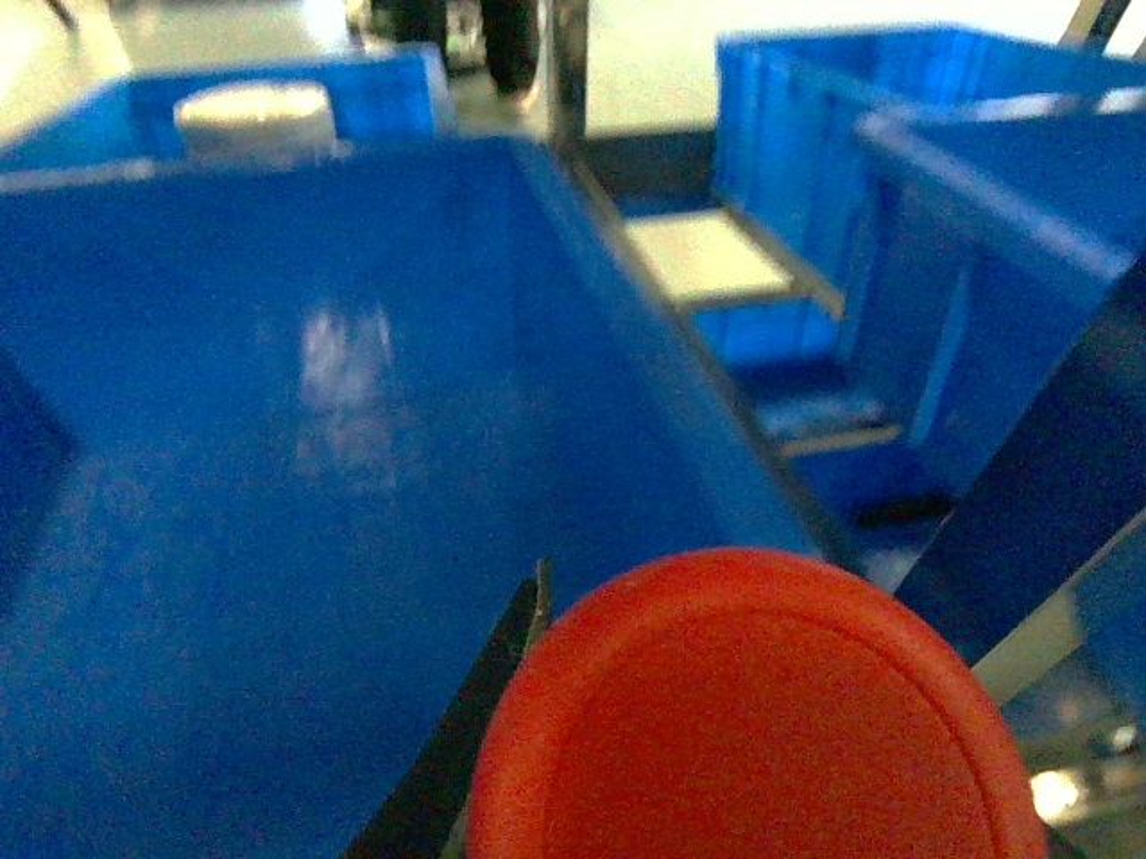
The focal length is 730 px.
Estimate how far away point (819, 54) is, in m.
0.83
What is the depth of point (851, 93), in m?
0.57
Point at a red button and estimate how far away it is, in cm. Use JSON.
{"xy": [752, 716], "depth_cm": 6.4}
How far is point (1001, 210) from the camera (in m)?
0.34
